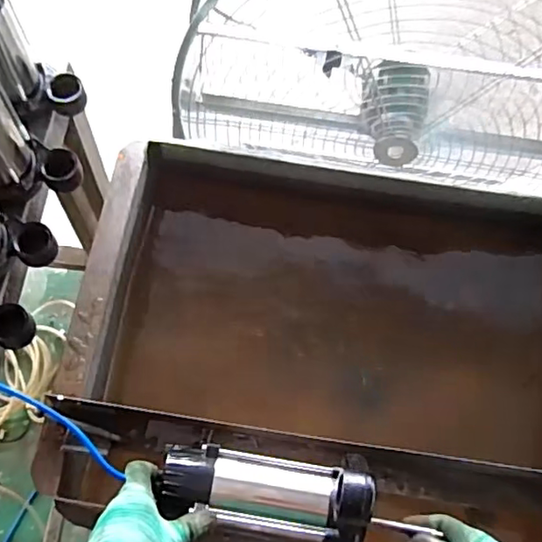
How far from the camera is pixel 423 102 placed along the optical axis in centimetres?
110.0

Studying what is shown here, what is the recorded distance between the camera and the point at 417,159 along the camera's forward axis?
1107 mm

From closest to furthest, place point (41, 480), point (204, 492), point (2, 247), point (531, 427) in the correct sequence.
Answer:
point (204, 492)
point (41, 480)
point (2, 247)
point (531, 427)

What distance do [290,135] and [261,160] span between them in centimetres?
18.7

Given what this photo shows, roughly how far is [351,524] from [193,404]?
0.452 meters

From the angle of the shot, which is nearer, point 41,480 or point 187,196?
point 41,480

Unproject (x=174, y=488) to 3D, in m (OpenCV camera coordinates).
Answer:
(-0.107, 0.241, 0.615)

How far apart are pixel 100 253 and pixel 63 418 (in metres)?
0.251

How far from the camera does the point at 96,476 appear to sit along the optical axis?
0.786 meters

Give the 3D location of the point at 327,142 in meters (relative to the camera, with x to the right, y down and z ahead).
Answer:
(0.100, -0.224, 1.106)

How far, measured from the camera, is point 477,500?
2.408ft

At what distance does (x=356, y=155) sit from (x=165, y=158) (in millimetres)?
368

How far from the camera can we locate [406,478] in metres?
0.722

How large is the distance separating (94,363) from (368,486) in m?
0.415

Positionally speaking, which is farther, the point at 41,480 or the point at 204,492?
the point at 41,480

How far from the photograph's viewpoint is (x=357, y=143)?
109.8 cm

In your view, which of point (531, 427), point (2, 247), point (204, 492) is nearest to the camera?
point (204, 492)

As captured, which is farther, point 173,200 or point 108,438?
point 173,200

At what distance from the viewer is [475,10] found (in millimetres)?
1036

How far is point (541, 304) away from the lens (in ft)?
3.199

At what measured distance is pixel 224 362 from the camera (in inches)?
38.72

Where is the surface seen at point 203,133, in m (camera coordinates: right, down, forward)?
(-0.125, -0.243, 1.116)

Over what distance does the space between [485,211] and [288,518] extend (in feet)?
1.989
